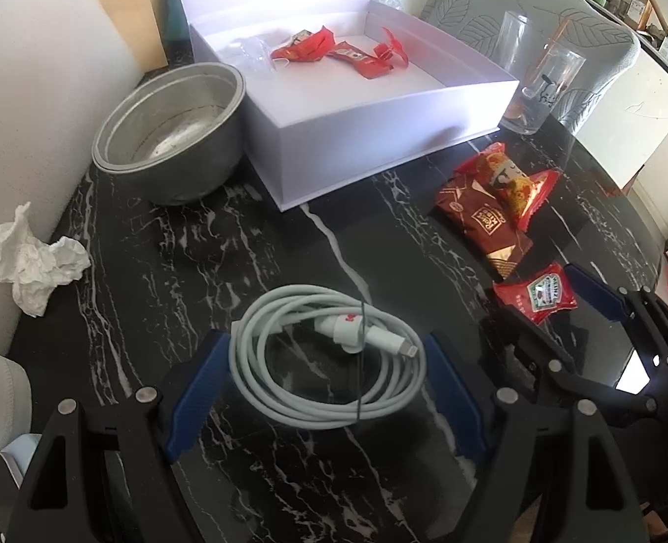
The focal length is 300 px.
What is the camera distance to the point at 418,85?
0.250 metres

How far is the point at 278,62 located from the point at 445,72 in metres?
0.173

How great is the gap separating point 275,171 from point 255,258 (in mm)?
48

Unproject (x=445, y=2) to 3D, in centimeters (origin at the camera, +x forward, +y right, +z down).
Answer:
(40.0, 23.4, -53.7)

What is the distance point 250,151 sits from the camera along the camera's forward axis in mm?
175

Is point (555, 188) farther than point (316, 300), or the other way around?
point (555, 188)

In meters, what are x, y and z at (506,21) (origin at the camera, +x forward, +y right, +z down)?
(0.162, 0.153, -0.212)

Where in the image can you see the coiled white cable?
[329, 356]

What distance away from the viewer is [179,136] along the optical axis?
0.608 ft

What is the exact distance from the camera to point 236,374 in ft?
0.342

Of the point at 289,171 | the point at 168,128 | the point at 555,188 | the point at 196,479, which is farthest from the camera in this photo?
the point at 555,188

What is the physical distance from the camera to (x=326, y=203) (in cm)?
17.8

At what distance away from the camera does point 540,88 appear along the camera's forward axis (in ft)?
0.595

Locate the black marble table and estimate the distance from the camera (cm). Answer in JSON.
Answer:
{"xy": [220, 247], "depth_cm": 16.0}

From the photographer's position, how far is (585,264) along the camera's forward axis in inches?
7.04

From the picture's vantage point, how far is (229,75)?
14.4cm

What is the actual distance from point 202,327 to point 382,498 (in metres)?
0.121

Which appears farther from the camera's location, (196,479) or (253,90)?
(253,90)

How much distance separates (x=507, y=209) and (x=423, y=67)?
0.204 metres
